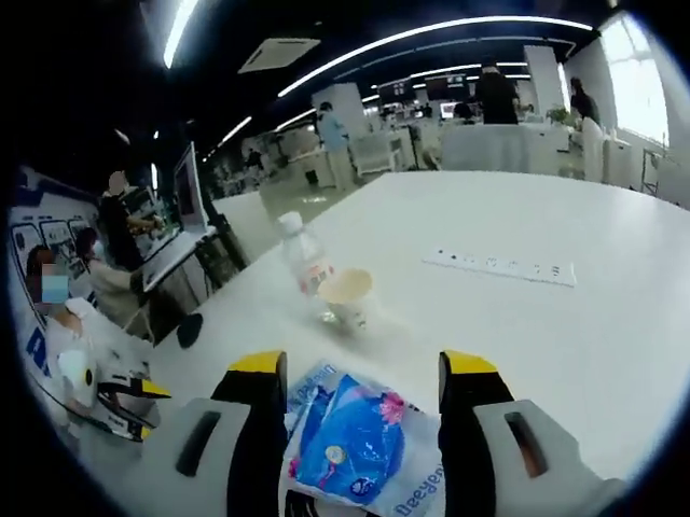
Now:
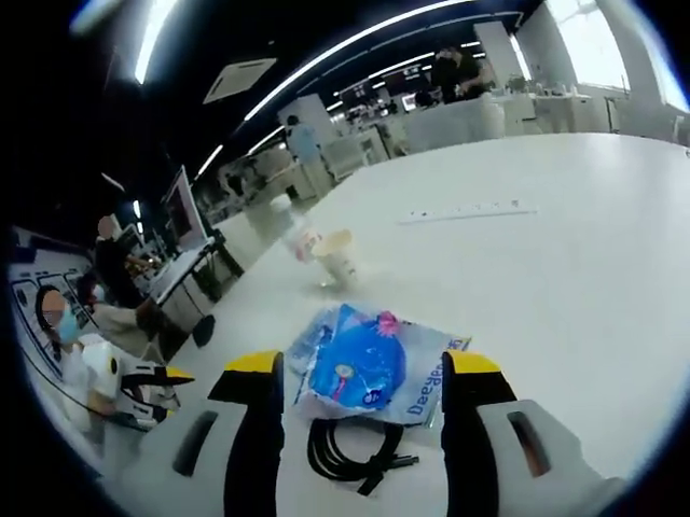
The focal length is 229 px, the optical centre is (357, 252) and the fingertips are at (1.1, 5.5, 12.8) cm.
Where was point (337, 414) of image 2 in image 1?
[321, 496]
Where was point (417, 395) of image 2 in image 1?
[408, 496]
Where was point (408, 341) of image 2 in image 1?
[411, 431]
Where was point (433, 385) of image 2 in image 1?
[428, 491]
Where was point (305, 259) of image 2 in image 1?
[309, 291]
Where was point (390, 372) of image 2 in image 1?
[386, 463]
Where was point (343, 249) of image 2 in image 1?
[357, 301]
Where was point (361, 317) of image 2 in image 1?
[363, 391]
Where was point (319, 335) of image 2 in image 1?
[312, 393]
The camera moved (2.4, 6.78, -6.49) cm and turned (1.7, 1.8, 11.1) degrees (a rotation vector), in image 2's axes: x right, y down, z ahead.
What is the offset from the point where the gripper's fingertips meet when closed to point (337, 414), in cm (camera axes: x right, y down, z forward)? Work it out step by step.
Same point in image 1: (321, 496)
Lens distortion: too large to triangulate
Estimated depth ≈ 16.3 cm
Right of the camera ≈ -1.8 cm
Down from the camera ≈ 14.3 cm
From the fingertips = (right, down, depth) - fingertips = (-1.8, 14.3, 16.3) - (1.1, 5.5, 12.8) = (-2.9, 8.8, 3.5) cm
Between the fingers? no
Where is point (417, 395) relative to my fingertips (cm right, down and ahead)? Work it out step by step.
Same point in image 1: (408, 496)
Lens distortion: too large to triangulate
Estimated depth ≈ 15.9 cm
Right of the camera ≈ 5.0 cm
Down from the camera ≈ 12.0 cm
From the fingertips = (right, down, depth) - fingertips = (5.0, 12.0, 15.9) - (1.1, 5.5, 12.8) = (3.9, 6.5, 3.1) cm
Between the fingers? no
